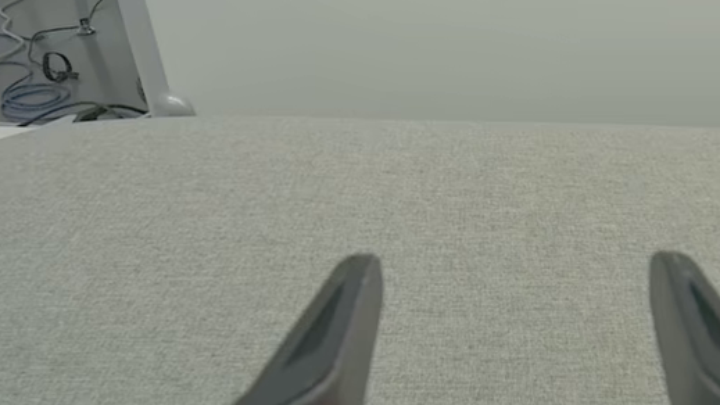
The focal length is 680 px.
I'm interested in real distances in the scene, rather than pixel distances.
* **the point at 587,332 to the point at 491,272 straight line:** 6 cm
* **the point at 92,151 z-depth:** 46 cm
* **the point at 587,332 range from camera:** 28 cm
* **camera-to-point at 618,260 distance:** 31 cm
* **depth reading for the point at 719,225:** 33 cm
